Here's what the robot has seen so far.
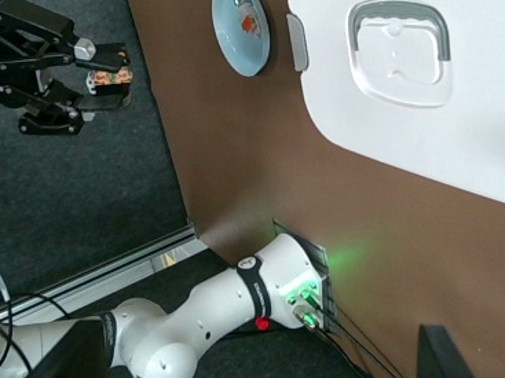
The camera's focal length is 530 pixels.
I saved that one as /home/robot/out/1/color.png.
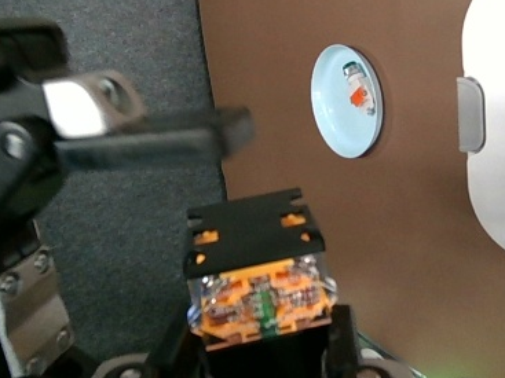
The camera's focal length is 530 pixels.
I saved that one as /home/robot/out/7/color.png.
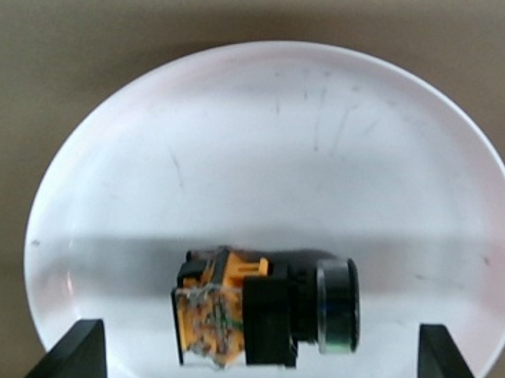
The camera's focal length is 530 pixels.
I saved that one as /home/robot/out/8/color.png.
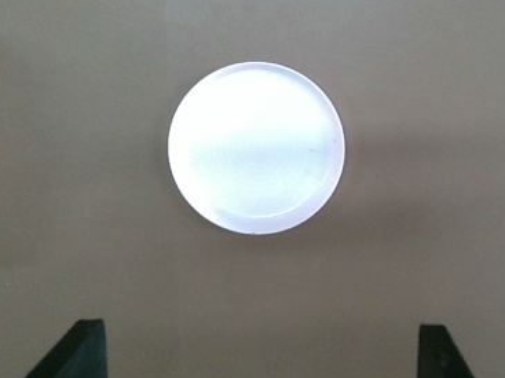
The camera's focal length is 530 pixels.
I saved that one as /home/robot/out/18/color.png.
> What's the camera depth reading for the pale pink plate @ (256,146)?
Around 576 mm.
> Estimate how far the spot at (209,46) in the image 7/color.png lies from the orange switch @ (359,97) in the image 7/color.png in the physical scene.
Around 684 mm.
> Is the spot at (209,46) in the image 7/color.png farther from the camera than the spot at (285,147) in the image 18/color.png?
Yes.
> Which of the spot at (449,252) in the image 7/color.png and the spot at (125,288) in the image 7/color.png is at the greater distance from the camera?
The spot at (125,288) in the image 7/color.png.
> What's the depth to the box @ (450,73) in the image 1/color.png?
Around 415 mm.
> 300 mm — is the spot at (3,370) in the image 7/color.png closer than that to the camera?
Yes.
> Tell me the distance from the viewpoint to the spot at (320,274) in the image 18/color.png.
Around 612 mm.
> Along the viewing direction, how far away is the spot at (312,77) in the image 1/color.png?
Around 585 mm.
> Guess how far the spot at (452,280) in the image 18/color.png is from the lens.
Around 603 mm.
